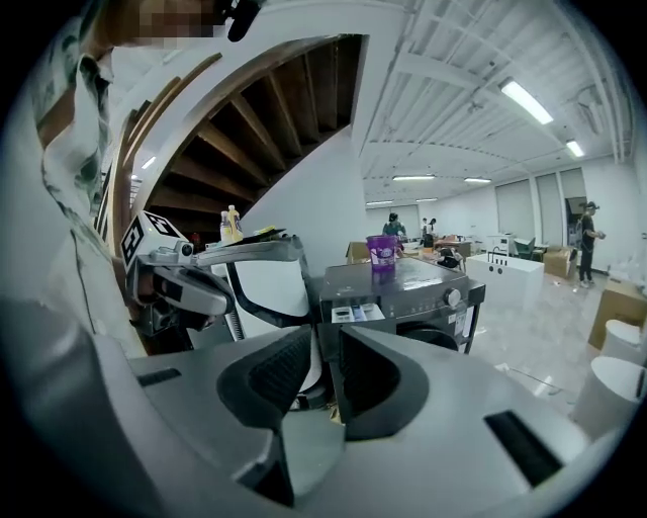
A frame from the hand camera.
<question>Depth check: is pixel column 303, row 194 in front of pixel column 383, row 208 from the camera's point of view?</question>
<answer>Yes</answer>
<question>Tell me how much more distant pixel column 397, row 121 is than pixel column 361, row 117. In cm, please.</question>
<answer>34 cm</answer>
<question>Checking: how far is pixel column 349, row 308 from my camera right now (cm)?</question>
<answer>53 cm</answer>
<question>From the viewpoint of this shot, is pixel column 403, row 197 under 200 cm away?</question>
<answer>No</answer>
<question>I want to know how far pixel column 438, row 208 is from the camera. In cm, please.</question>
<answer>492 cm</answer>
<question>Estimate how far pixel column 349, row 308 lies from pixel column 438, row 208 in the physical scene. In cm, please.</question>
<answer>634 cm</answer>
